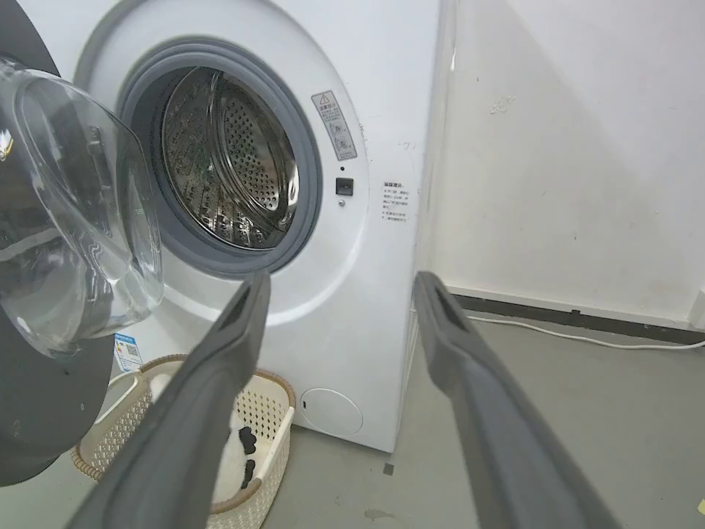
Give me the range from the camera to point (x=187, y=344). Reply in plain English.
Looks like 64.3 centimeters.

Depth of point (x=582, y=377) from the viewer? Reply in plain English.
Its depth is about 83.0 centimeters.

I need the actual distance from point (x=582, y=377) to point (x=603, y=280), not the on-screen one. Reply in plain English.
Approximately 25.3 centimeters.

Check: point (x=398, y=395) nearer than 40 centimeters to camera? Return a boolean.
false

Depth of point (x=677, y=314) from the viewer? Reply in plain English.
It's 90.3 centimeters away.

